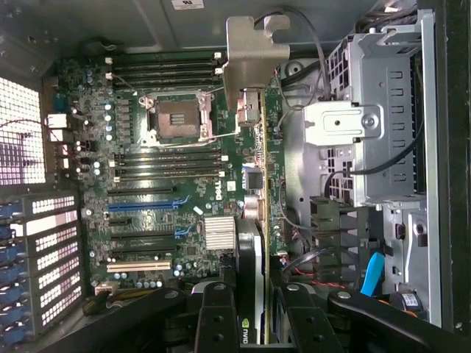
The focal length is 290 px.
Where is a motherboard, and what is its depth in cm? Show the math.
Position in the image: (165, 165)
Edge pixels: (60, 175), (283, 167)
Size in pixels = sqrt((283 - 60)^2 + (175 - 167)^2) = 223 px
True size: about 30.2 cm
Depth = focal length * true size / size in pixels = 290 * 30.2 / 223 = 39.3 cm
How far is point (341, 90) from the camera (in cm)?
34.9
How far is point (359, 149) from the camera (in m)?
0.324
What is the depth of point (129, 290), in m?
0.394
